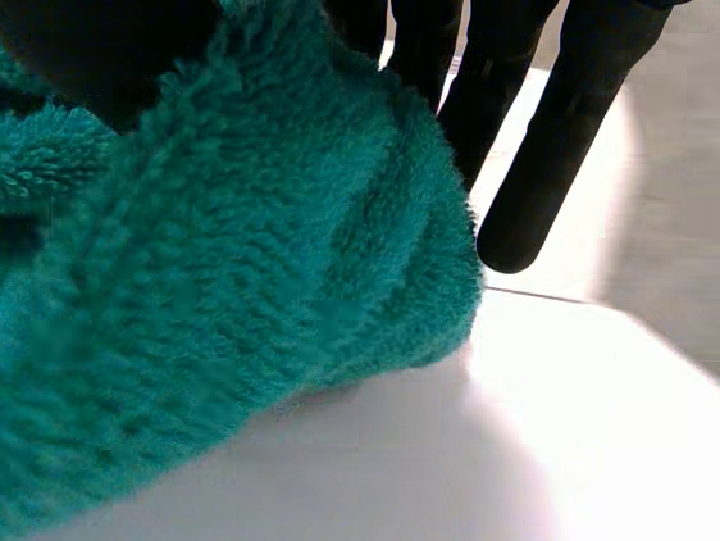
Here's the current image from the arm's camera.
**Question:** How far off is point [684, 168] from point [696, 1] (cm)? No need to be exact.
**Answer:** My estimate is 16 cm.

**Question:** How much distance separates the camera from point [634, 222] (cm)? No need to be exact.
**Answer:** Somewhere near 55 cm.

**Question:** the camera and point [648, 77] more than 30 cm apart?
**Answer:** yes

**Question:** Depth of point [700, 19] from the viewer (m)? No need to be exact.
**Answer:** 0.48 m or so.

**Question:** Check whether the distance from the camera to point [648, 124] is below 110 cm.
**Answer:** yes

